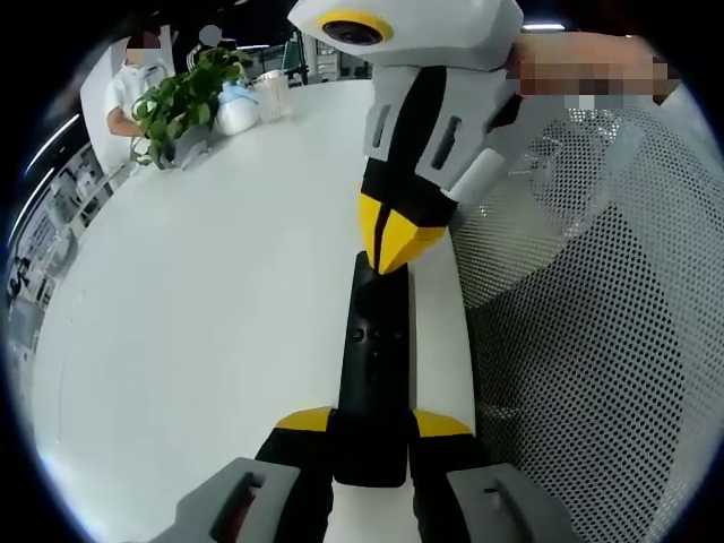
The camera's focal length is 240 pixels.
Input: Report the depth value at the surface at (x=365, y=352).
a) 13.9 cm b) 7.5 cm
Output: a
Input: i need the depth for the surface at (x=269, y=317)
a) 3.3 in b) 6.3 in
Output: b
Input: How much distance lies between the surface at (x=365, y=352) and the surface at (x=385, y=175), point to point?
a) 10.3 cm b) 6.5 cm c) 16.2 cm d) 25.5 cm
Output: a
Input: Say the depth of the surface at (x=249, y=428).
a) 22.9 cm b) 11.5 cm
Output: b
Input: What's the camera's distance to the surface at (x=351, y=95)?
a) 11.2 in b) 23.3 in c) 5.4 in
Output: b
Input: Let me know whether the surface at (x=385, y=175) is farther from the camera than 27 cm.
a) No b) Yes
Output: a
